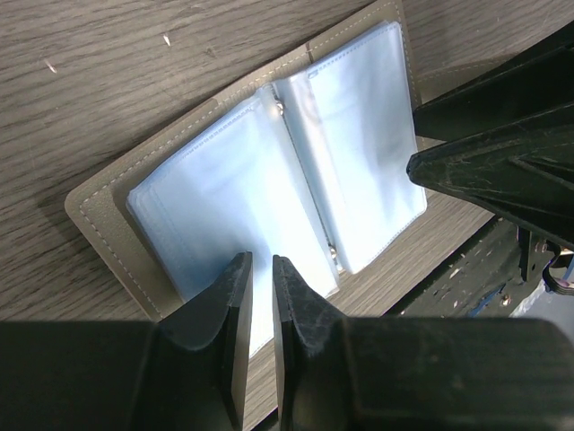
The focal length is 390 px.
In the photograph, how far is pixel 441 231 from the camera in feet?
0.82

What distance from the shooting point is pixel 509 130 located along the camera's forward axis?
0.467 ft

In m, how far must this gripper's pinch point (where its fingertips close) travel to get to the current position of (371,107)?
0.08

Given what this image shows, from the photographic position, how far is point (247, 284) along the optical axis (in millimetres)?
125

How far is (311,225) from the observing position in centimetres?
16.8

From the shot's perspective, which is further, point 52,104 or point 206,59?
point 206,59

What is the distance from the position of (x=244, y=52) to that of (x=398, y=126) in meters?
0.08

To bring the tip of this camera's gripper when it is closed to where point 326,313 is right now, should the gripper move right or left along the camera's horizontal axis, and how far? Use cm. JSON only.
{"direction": "right", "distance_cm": 2.0}

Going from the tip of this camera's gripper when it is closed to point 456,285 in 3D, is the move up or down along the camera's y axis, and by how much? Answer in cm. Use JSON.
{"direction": "down", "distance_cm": 3.2}

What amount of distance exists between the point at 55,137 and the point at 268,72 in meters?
0.07

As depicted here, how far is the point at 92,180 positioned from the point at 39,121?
0.02 metres

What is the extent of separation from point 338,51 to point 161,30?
6.8cm

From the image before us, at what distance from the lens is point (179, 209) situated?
12.5 centimetres

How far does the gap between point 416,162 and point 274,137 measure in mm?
59

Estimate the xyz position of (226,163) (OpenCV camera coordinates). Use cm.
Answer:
(-2.1, -1.8, 13.3)

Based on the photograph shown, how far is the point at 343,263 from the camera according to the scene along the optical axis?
0.608 ft

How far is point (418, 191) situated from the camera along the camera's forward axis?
20.6 cm

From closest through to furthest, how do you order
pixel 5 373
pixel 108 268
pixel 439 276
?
pixel 5 373 < pixel 108 268 < pixel 439 276

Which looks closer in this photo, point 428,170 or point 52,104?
point 52,104

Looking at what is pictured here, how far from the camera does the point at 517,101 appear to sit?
0.17m

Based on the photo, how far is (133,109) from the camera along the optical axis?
0.384 ft

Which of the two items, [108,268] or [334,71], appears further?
[334,71]

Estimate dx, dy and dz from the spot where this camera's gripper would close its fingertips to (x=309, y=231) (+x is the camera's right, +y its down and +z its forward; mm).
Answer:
(20, -12, 18)

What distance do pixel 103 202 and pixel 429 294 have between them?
0.711 ft

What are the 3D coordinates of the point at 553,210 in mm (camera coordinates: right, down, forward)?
(105, -2, 157)

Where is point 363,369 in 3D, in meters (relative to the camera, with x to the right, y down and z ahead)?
(0.006, 0.013, 0.033)

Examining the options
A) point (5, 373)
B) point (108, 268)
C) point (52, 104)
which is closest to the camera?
point (5, 373)
